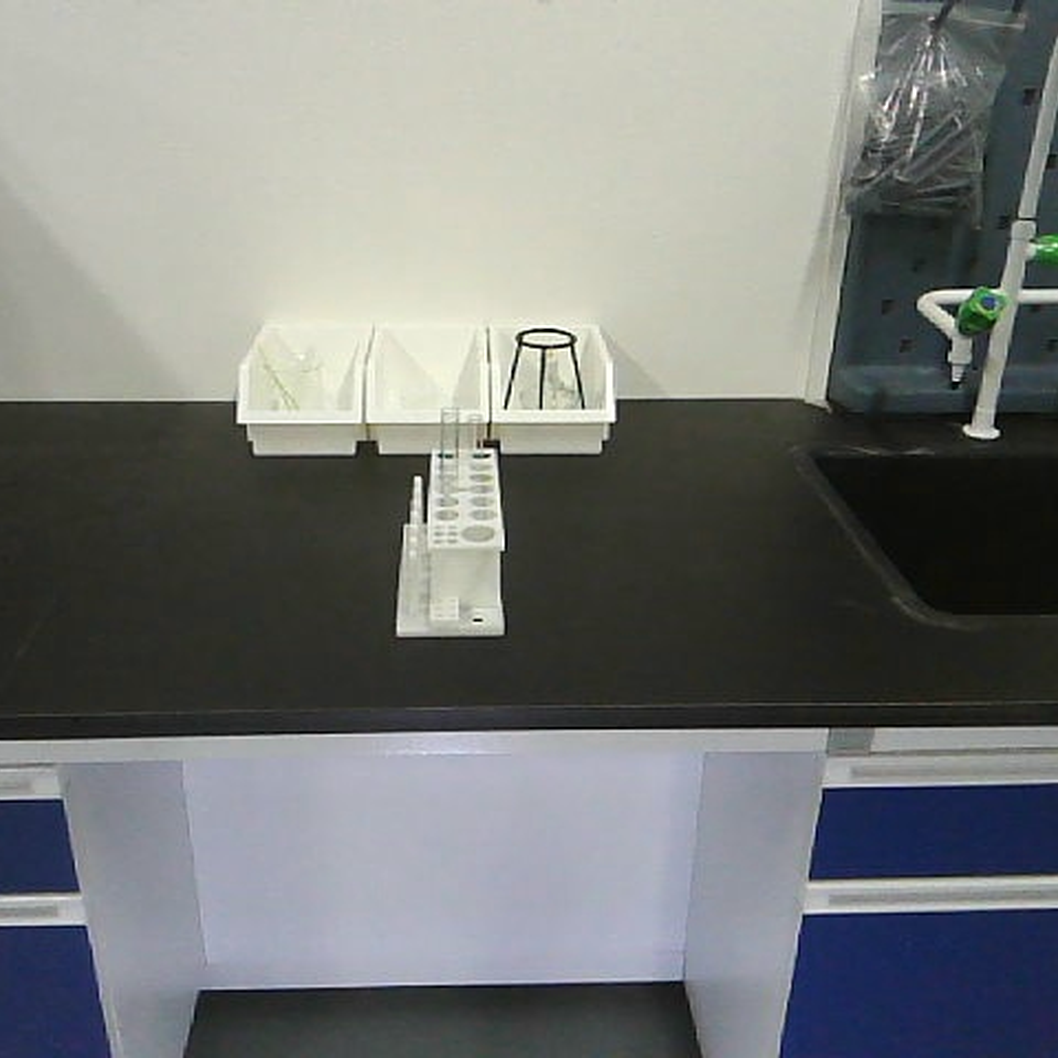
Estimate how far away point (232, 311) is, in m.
1.51
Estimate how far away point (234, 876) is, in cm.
145.1
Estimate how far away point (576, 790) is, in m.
1.40
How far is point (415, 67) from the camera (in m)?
1.39
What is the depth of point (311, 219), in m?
1.46
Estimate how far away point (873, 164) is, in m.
1.36
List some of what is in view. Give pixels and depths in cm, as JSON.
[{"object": "clear glass beaker", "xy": [298, 371], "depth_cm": 149.7}, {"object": "clear plastic bag", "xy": [929, 84], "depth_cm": 135.9}, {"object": "large clear test tube", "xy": [448, 430], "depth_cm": 135.0}, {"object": "yellow green stirring stick", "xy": [278, 382], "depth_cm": 143.5}, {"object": "clear glass erlenmeyer flask", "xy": [543, 378], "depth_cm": 146.0}]
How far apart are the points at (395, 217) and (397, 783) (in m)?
0.75
